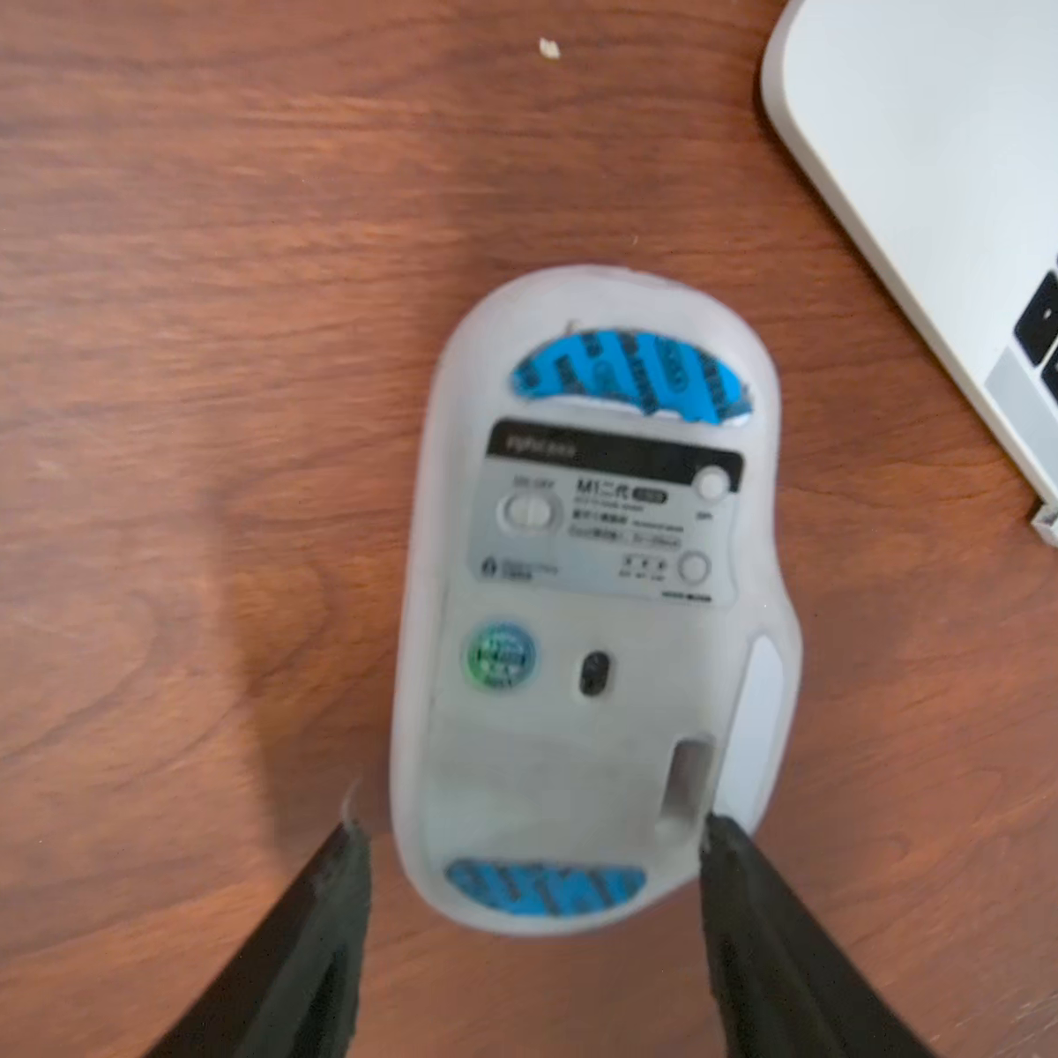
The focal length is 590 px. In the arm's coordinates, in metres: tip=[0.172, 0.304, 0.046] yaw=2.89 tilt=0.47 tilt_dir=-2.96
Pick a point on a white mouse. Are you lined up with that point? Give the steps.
White mouse: pixel (593, 623)
Where the gripper would land: (530, 825)
Error right in the image ≈ 0.011 m
Error up in the image ≈ 0.035 m
Image right, in the arm's axes = (cos(yaw), sin(yaw)) = (cos(2.89), sin(2.89)) = (-0.969, 0.249)
Image up, in the arm's axes = (-sin(yaw), cos(yaw)) = (-0.249, -0.969)
Move = error right · image right + error up · image up = 0.011 · (-0.969, 0.249) + 0.035 · (-0.249, -0.969) = (-0.019, -0.031) m
Target = tip + move = (0.172, 0.304) + (-0.019, -0.031) = (0.153, 0.273) m
Distance to move = √((-0.019)² + (-0.031)²) = 0.036 m
Lined up (within 0.02 m)? 0.036 ≥ 0.02, so no
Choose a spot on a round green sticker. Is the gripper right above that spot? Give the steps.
Round green sticker: pixel (501, 657)
Where the gripper would land: (530, 825)
Error right in the image ≈ -0.004 m
Error up in the image ≈ 0.030 m
Image right, in the arm's axes = (cos(yaw), sin(yaw)) = (cos(2.89), sin(2.89)) = (-0.969, 0.249)
Image up, in the arm's axes = (-sin(yaw), cos(yaw)) = (-0.249, -0.969)
Move = error right · image right + error up · image up = -0.004 · (-0.969, 0.249) + 0.030 · (-0.249, -0.969) = (-0.004, -0.030) m
Target = tip + move = (0.172, 0.304) + (-0.004, -0.030) = (0.168, 0.274) m
Distance to move = √((-0.004)² + (-0.030)²) = 0.030 m
Lined up (within 0.02 m)? 0.030 ≥ 0.02, so no
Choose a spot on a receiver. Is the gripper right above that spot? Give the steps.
Receiver: pixel (1052, 526)
Where the gripper would land: (530, 825)
Error right in the image ≈ 0.186 m
Error up in the image ≈ 0.024 m
Image right, in the arm's axes = (cos(yaw), sin(yaw)) = (cos(2.89), sin(2.89)) = (-0.969, 0.249)
Image up, in the arm's axes = (-sin(yaw), cos(yaw)) = (-0.249, -0.969)
Move = error right · image right + error up · image up = 0.186 · (-0.969, 0.249) + 0.024 · (-0.249, -0.969) = (-0.186, 0.023) m
Target = tip + move = (0.172, 0.304) + (-0.186, 0.023) = (-0.014, 0.327) m
Distance to move = √((-0.186)² + 0.023²) = 0.187 m
Lined up (within 0.02 m)? 0.187 ≥ 0.02, so no
